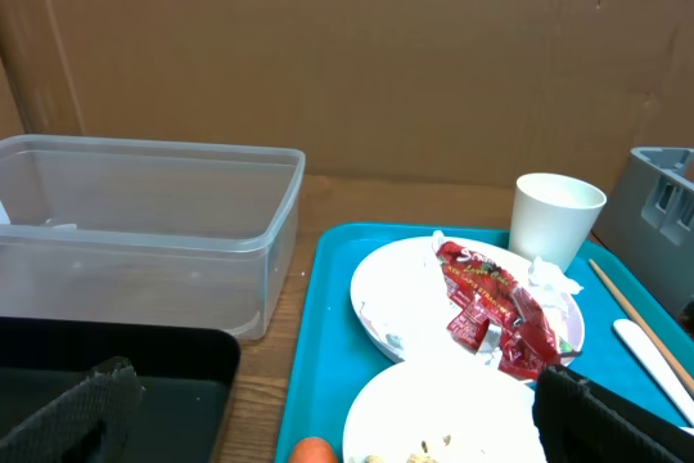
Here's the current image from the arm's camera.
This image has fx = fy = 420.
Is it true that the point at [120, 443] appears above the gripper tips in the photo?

No.

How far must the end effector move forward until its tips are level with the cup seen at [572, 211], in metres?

0.256

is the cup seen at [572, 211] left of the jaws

No.

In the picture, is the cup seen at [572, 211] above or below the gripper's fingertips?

Above.

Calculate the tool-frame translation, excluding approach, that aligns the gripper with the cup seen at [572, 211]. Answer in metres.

0.200 right, then 0.067 down

